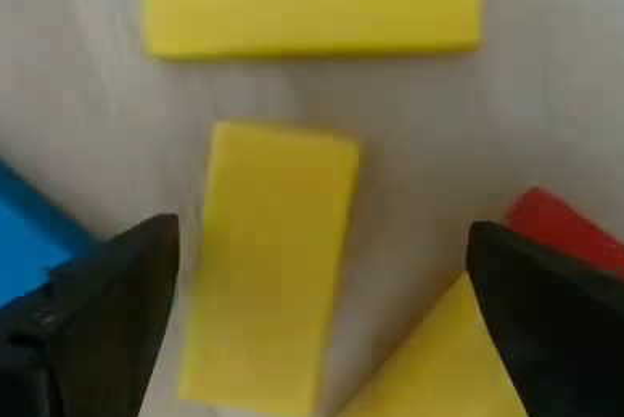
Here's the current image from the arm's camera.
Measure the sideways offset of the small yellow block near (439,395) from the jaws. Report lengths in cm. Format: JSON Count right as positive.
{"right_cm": 2.3}
